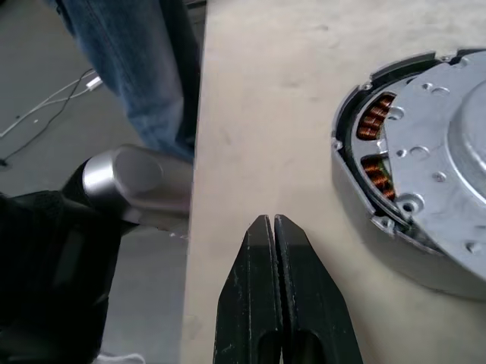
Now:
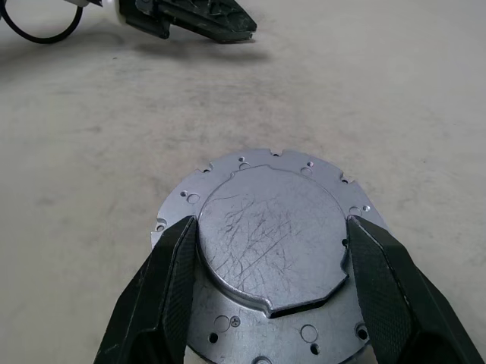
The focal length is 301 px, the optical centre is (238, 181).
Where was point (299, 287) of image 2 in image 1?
out of view
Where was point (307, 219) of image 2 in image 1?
out of view
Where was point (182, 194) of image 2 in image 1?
moved
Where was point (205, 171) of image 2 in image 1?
moved
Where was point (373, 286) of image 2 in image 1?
on the gripper
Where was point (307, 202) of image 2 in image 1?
out of view
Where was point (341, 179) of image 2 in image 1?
out of view
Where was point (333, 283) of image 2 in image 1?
out of view
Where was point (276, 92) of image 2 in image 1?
out of view
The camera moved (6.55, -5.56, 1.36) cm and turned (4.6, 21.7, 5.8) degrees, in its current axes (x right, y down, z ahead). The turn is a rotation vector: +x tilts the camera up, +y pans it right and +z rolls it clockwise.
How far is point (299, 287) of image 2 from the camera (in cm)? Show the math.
Match in image 1: out of view, so can't triangulate
Estimated depth ≈ 8.9 cm
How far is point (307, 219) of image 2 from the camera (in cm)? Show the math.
Match in image 1: out of view, so can't triangulate
Estimated depth ≈ 10.5 cm
